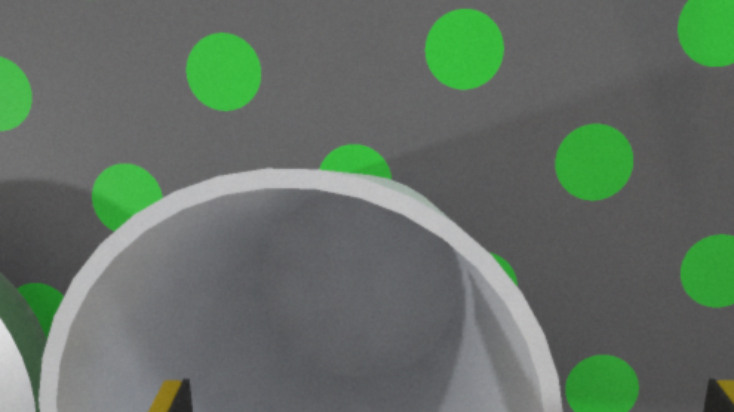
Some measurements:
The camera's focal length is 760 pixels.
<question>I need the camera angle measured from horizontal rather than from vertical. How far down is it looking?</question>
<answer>79 degrees.</answer>
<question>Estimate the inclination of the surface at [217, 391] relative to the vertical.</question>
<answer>8 degrees.</answer>
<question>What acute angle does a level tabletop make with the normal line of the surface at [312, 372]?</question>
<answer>10 degrees.</answer>
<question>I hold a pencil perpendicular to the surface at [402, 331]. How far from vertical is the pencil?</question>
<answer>0 degrees.</answer>
